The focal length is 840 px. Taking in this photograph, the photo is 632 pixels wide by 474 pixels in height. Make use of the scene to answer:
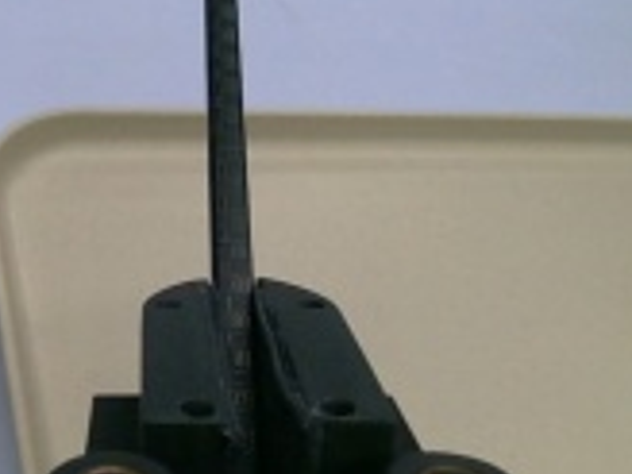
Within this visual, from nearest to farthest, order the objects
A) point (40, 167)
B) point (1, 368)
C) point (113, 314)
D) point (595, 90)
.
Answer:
1. point (1, 368)
2. point (113, 314)
3. point (40, 167)
4. point (595, 90)

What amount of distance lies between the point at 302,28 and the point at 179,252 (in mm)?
159

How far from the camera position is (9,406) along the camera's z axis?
0.605 ft

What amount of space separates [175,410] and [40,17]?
0.891ft

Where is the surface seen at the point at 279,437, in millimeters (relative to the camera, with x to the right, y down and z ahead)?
(-4, 20, 82)

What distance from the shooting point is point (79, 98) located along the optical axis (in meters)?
0.281

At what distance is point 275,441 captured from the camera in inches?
3.31

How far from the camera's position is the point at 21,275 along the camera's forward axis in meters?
0.211

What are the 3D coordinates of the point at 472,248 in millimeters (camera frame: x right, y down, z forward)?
(48, 4, 282)

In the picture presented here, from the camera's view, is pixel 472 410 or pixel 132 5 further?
pixel 132 5

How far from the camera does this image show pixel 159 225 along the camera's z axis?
0.244m

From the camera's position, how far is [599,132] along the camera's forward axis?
1.146ft

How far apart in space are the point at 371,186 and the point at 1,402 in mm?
149

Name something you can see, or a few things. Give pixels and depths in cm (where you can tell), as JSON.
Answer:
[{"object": "beige tray", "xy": [579, 321], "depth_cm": 27.1}, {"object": "thin black chopstick", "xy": [217, 75]}]

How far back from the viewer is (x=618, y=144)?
13.96 inches

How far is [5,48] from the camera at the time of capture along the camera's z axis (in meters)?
0.289

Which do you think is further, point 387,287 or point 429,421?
point 387,287

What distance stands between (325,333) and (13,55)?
0.237 m
